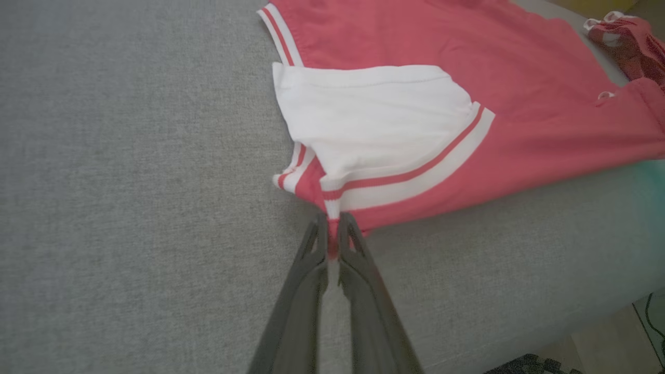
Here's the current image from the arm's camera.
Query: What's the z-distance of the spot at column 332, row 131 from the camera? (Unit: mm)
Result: 150 mm or so.
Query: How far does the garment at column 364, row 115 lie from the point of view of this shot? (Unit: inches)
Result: 6 in or so.
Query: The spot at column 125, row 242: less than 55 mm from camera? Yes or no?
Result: no
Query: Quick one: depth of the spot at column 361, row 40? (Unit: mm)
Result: Around 197 mm.
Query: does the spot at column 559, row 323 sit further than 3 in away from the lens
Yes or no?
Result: yes
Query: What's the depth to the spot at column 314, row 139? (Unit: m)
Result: Looks like 0.14 m.
